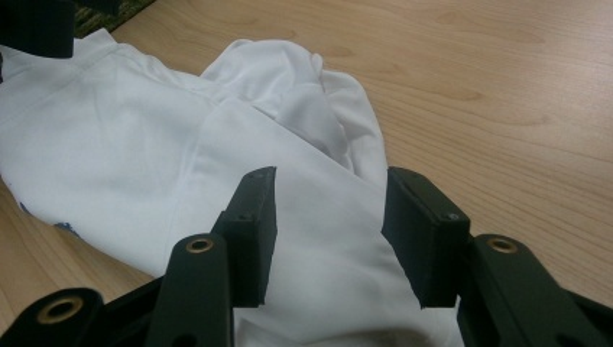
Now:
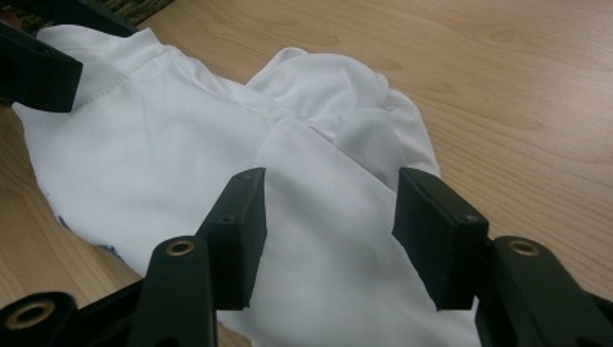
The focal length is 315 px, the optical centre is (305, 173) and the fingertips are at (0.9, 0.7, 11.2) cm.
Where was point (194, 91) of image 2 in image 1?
[145, 81]
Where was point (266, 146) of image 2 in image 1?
[208, 124]
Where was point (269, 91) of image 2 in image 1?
[220, 79]
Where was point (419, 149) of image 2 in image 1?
[361, 122]
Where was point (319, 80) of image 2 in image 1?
[261, 64]
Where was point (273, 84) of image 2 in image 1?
[223, 72]
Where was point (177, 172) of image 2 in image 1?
[125, 151]
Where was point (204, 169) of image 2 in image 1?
[153, 149]
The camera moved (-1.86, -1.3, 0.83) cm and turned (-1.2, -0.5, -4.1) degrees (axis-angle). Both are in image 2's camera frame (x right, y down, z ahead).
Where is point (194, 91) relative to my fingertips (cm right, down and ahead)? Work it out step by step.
Same point in image 1: (145, 81)
Lens distortion: small
Without the rotation = (145, 81) rotated by (1.2, 0.5, 4.1) degrees = (155, 63)
Shift in x = 155 - 194 = -39 px
Pixels from centre = 155 - 305 = -150 px
Depth = (focal length * move right - pixels from centre * move ahead) / shift = (315 * (-1.86) - (-150) * 0.83) / (-39) = (-585.9 - (-124.5)) / (-39) = -461.4 / (-39) = 11.8 cm
Right of the camera = (x - centre x) * depth / focal length = (194 - 305) * 11.8 / 315 = -4.2 cm
Down from the camera = (y - centre y) * depth / focal length = (91 - 173) * 11.8 / 315 = -3.1 cm
From the fingertips = (right, down, depth) - fingertips = (-4.2, -3.1, 11.8) - (0.9, 0.7, 11.2) = (-5.1, -3.8, 0.6) cm
Would the fingertips close on that exact spot? no
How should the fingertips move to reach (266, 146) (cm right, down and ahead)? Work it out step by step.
Same point in image 1: (208, 124)
Lens distortion: small
Without the rotation = (208, 124) rotated by (1.2, 0.5, 4.1) degrees = (215, 111)
Shift in x = 215 - 266 = -51 px
Pixels from centre = 215 - 305 = -90 px
Depth = (focal length * move right - pixels from centre * move ahead) / shift = (315 * (-1.86) - (-90) * 0.83) / (-51) = (-585.9 - (-74.7)) / (-51) = -511.2 / (-51) = 10.0 cm
Right of the camera = (x - centre x) * depth / focal length = (266 - 305) * 10.0 / 315 = -1.2 cm
Down from the camera = (y - centre y) * depth / focal length = (146 - 173) * 10.0 / 315 = -0.9 cm
From the fingertips = (right, down, depth) - fingertips = (-1.2, -0.9, 10.0) - (0.9, 0.7, 11.2) = (-2.1, -1.6, -1.2) cm
Would the fingertips close on that exact spot? maybe
